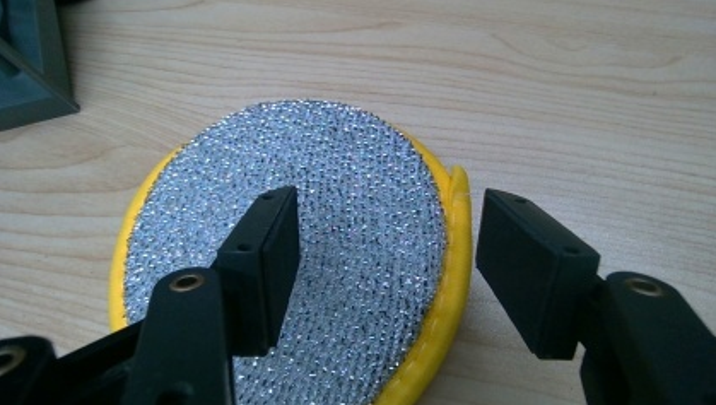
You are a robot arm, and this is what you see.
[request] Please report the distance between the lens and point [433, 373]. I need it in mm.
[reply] around 100mm
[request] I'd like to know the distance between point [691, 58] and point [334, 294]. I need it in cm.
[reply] around 17.5cm
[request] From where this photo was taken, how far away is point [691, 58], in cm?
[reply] around 15.3cm
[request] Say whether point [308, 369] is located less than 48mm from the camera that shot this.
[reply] no
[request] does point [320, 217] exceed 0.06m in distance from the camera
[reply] yes
